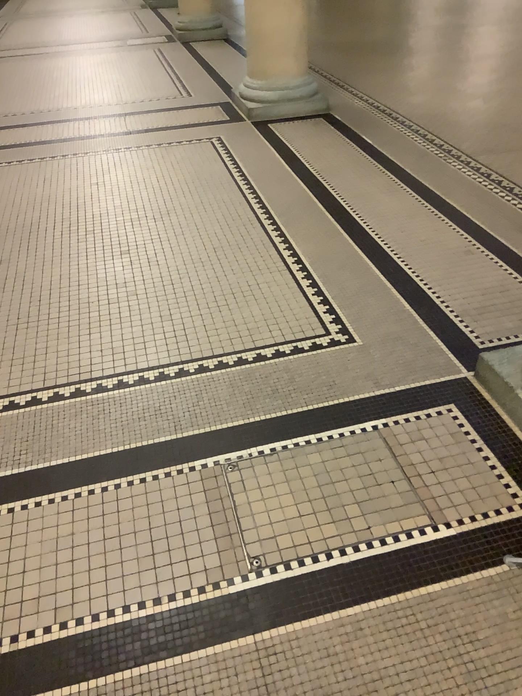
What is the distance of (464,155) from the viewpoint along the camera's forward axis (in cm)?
410

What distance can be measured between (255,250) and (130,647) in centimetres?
208

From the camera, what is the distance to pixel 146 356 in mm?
2367

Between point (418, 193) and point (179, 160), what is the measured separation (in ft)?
5.76

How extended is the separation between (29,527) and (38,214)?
2.40m

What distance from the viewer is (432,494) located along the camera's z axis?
1738mm

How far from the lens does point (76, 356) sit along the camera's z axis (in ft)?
7.83

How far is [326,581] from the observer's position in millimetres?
1528

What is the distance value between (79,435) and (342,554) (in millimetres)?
992

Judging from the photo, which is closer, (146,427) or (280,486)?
(280,486)

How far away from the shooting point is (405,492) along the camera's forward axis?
175 cm

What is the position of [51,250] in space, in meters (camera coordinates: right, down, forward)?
(-1.15, -0.50, 3.17)

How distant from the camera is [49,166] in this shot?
425cm

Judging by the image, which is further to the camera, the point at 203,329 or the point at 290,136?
the point at 290,136

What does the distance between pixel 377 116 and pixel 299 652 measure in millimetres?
4551

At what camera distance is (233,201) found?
11.8 feet

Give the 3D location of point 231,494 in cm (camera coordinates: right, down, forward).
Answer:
(-9, 48, 178)

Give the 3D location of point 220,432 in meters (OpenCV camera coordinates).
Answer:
(-0.14, 0.32, 2.00)

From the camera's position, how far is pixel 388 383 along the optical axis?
2158mm

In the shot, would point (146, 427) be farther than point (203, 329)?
No

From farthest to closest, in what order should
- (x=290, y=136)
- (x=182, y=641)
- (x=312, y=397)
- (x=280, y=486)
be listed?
(x=290, y=136) → (x=312, y=397) → (x=280, y=486) → (x=182, y=641)

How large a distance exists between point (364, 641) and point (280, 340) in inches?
49.8

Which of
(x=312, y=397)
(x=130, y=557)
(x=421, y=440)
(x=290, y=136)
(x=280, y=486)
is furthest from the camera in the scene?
(x=290, y=136)
